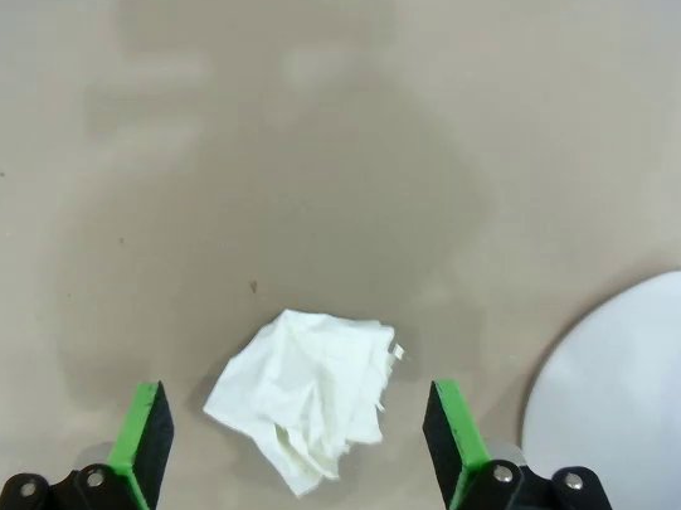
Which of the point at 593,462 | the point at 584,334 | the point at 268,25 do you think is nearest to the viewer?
the point at 268,25

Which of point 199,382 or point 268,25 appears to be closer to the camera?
point 268,25

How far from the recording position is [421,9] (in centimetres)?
12.1

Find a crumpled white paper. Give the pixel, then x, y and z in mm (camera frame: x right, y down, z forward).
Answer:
[307, 393], at (-10, 41, 133)

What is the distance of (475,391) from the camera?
0.581 ft

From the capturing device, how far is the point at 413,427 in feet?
0.58

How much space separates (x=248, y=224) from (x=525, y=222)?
9.5 cm

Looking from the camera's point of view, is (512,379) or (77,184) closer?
(77,184)

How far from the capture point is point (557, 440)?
16.1 cm

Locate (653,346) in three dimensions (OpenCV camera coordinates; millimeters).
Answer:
(116, 32, 140)

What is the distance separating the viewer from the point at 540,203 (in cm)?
15.2

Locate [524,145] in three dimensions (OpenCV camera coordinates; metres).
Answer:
(0.062, -0.037, 0.143)

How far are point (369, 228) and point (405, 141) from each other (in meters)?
0.03

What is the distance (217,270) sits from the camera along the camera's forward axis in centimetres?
13.7

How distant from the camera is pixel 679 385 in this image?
122 millimetres

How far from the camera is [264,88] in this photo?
0.12 meters

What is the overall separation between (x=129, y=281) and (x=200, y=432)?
0.07 m

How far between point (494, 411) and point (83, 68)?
200mm
